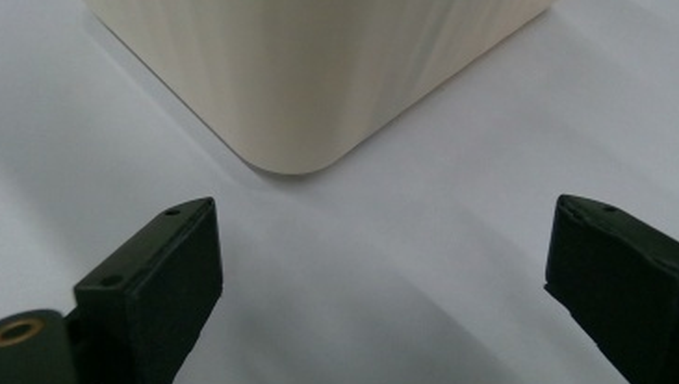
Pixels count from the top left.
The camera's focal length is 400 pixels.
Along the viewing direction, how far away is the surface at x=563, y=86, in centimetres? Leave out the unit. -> 19
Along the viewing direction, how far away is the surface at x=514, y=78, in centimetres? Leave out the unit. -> 19
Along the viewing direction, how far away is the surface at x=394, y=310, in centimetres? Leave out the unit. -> 12
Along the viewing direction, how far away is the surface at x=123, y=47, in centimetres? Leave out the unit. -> 15
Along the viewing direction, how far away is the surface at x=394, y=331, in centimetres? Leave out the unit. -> 12
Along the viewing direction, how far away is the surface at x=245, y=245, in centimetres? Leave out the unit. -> 12
